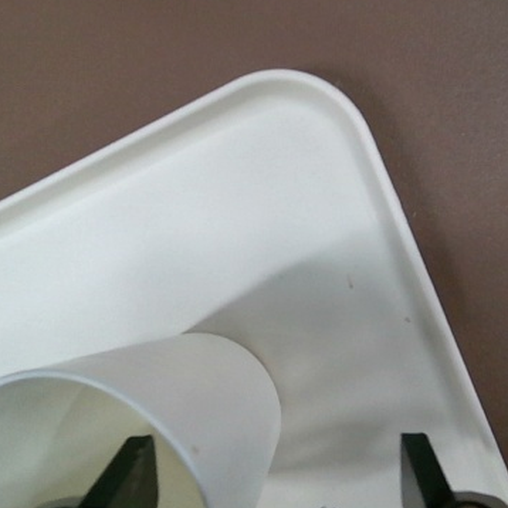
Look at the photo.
left or right the cup at pixel (33, 439): left
tool tip to the tray at pixel (244, 222): 78 mm
the cup at pixel (33, 439) distance from lens: 158 mm
